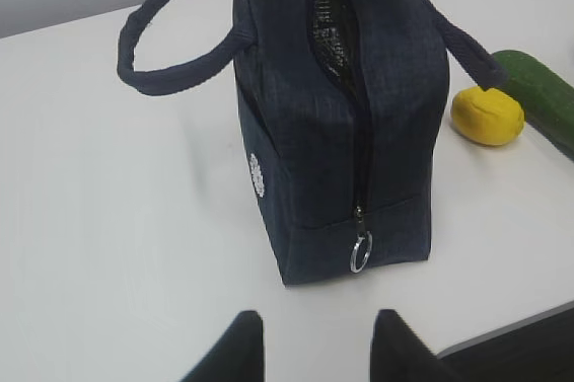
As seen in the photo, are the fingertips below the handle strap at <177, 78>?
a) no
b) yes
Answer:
b) yes
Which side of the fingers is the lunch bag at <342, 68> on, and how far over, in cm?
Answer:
right 1.4 cm
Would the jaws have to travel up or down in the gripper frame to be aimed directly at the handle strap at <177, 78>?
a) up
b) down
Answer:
a) up
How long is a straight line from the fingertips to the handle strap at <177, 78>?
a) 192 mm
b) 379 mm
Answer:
a) 192 mm
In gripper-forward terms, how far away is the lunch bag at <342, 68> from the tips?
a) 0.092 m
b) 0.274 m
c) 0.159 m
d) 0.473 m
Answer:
c) 0.159 m
